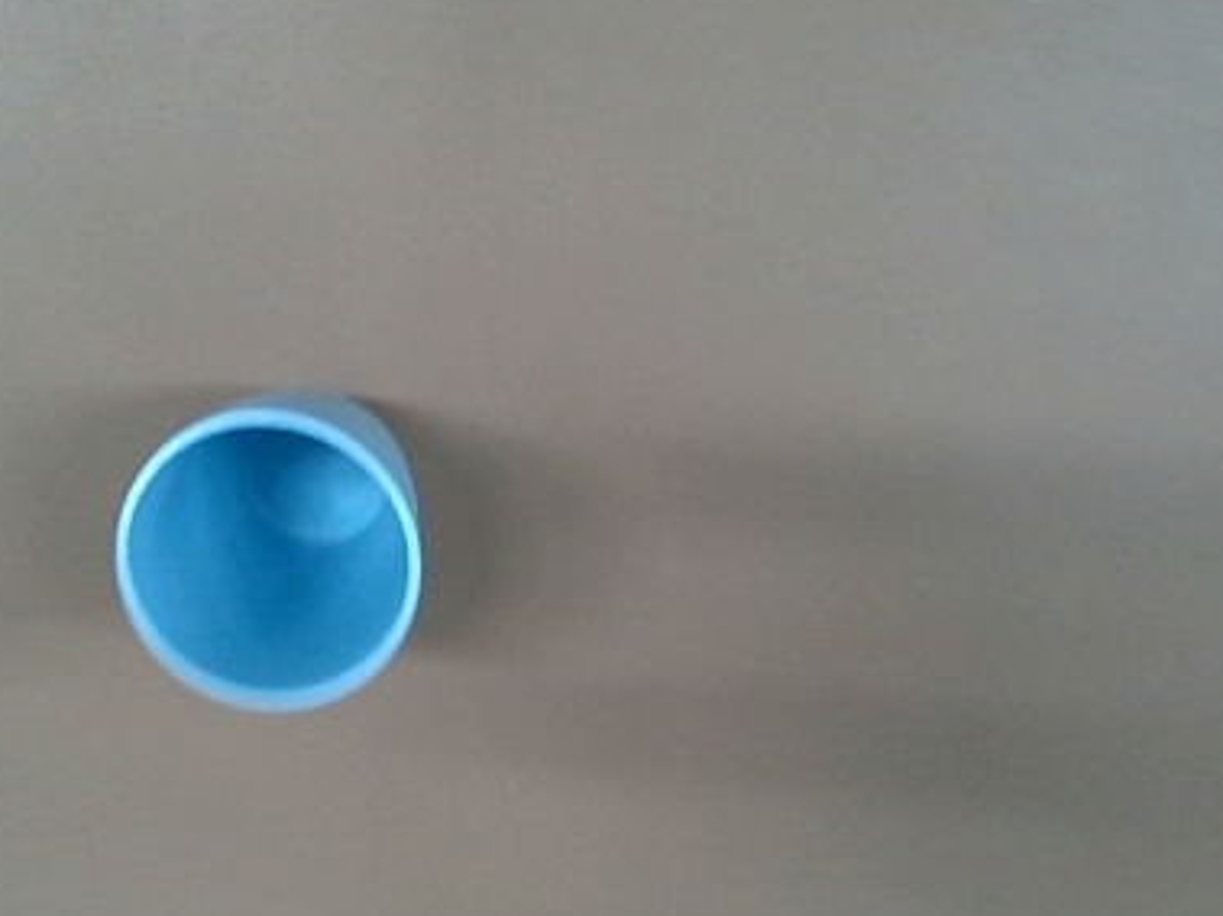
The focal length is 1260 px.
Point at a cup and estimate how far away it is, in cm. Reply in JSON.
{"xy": [266, 548], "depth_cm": 41.2}
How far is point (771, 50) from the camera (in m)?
0.381
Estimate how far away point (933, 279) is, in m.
0.400
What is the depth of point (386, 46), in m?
0.383
